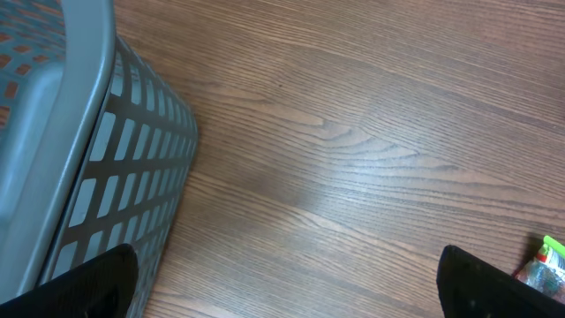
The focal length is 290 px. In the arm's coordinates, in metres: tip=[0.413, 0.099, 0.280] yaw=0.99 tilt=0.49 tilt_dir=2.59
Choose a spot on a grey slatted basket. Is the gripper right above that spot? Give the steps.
Grey slatted basket: pixel (99, 119)
Going straight down, the gripper lands at: (286, 193)
Offset right in the picture ≈ -0.089 m
Offset up in the picture ≈ 0.054 m
Picture right, in the arm's axes = (cos(yaw), sin(yaw)) = (cos(0.99), sin(0.99)) = (0.549, 0.836)
Picture up, in the arm's axes = (-sin(yaw), cos(yaw)) = (-0.836, 0.549)
Move = offset right × picture right + offset up × picture up = -0.089 × (0.549, 0.836) + 0.054 × (-0.836, 0.549) = (-0.094, -0.045) m
Goal = tip + move = (0.413, 0.099) + (-0.094, -0.045) = (0.319, 0.054) m
Distance to move = √((-0.094)² + (-0.045)²) = 0.104 m
Lined up (within 0.02 m)? 0.104 ≥ 0.02, so no
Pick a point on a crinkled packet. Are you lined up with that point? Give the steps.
Crinkled packet: pixel (542, 273)
Going straight down, the gripper lands at: (286, 193)
Offset right in the picture ≈ 0.333 m
Offset up in the picture ≈ -0.099 m
Picture right, in the arm's axes = (cos(yaw), sin(yaw)) = (cos(0.99), sin(0.99)) = (0.549, 0.836)
Picture up, in the arm's axes = (-sin(yaw), cos(yaw)) = (-0.836, 0.549)
Move = offset right × picture right + offset up × picture up = 0.333 × (0.549, 0.836) + (-0.099) × (-0.836, 0.549) = (0.266, 0.224) m
Goal = tip + move = (0.413, 0.099) + (0.266, 0.224) = (0.679, 0.323) m
Distance to move = √(0.266² + 0.224²) = 0.348 m
Lined up (within 0.02 m)? 0.348 ≥ 0.02, so no
